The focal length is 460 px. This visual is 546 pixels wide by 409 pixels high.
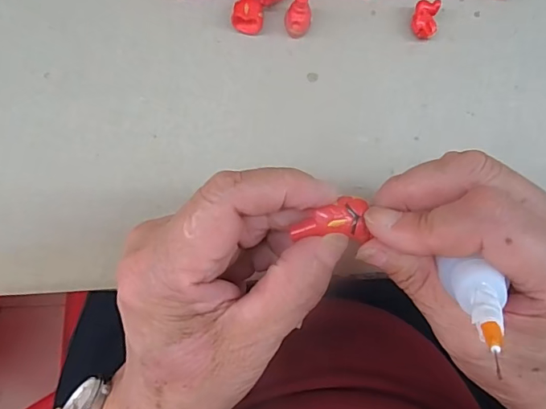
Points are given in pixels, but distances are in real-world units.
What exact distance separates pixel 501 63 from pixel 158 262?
0.227 m

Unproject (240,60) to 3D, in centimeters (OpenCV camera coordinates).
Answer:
(-1.7, -8.1, 25.9)

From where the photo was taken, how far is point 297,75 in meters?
0.259

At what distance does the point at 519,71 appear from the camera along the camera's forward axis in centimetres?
25.9

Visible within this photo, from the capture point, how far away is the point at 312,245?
0.563 ft

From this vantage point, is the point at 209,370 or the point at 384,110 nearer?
the point at 209,370

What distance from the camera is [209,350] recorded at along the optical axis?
0.553ft

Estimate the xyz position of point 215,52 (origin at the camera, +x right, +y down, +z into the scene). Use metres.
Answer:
(-0.031, -0.085, 0.259)

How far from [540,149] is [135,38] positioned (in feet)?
0.799

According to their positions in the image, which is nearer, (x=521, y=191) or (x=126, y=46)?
(x=521, y=191)

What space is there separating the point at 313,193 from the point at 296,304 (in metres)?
0.042

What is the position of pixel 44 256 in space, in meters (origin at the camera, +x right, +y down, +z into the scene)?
(-0.118, 0.027, 0.255)

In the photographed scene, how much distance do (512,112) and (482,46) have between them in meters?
0.044

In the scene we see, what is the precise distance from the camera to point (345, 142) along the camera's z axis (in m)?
0.258

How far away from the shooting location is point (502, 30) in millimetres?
258

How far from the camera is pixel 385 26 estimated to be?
260 mm

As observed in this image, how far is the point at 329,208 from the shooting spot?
17.2 cm

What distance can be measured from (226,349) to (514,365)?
106mm

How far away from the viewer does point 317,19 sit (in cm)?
25.9

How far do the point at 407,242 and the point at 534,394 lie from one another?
0.083 metres

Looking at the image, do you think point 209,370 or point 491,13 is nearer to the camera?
point 209,370
